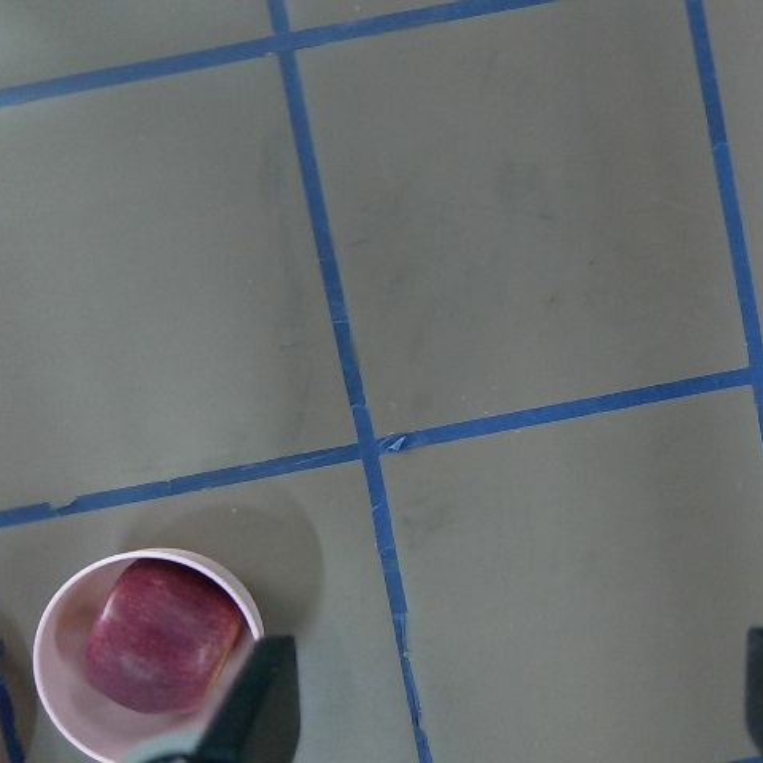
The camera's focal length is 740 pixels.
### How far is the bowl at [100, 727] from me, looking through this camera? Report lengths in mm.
around 399 millimetres

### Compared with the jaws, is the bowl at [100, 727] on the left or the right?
left

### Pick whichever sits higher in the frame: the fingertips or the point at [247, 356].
the point at [247, 356]

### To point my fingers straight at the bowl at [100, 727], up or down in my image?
down

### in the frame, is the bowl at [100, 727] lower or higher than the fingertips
lower

